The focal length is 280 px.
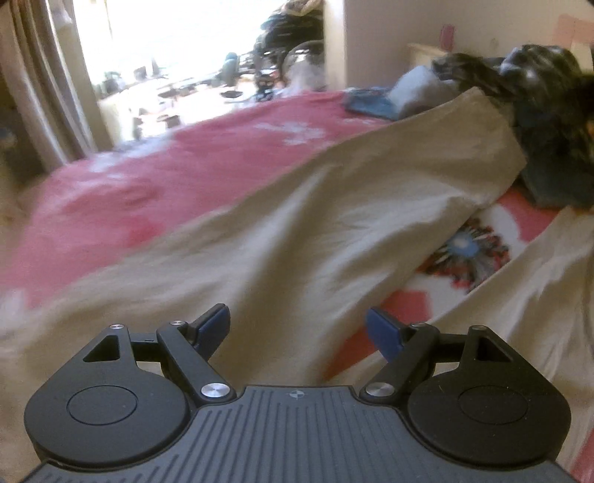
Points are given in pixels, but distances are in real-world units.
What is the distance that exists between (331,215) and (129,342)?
23.8cm

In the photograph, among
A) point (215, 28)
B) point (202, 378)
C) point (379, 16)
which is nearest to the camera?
point (202, 378)

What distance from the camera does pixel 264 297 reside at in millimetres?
214

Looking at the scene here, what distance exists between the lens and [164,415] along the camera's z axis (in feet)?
0.159

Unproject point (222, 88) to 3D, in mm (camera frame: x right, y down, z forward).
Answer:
(-607, -1239, 1938)

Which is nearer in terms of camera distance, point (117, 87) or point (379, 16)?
point (379, 16)

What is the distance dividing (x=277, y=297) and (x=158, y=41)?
2.435 metres

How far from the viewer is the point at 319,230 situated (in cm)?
27.2

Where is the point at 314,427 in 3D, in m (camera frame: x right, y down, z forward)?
(0.003, 0.038, 0.049)

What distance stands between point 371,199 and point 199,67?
8.019ft

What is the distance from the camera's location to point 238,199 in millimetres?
325

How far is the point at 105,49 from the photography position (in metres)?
1.272

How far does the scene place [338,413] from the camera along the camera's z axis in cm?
5.3

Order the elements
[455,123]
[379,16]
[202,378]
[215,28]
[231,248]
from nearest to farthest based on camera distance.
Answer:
[202,378] → [231,248] → [455,123] → [379,16] → [215,28]

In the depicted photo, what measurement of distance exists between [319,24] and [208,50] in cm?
109.3

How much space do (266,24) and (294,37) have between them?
0.243 meters

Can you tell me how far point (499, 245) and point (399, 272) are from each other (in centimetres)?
15.0

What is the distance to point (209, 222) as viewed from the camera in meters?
0.301

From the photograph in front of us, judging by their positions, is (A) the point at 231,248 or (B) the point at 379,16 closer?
(A) the point at 231,248

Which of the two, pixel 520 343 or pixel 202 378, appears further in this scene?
pixel 520 343

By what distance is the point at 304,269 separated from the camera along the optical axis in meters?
0.238

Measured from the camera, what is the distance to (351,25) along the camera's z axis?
116.9 cm

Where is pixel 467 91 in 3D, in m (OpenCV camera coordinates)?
(0.287, -0.255, 0.358)
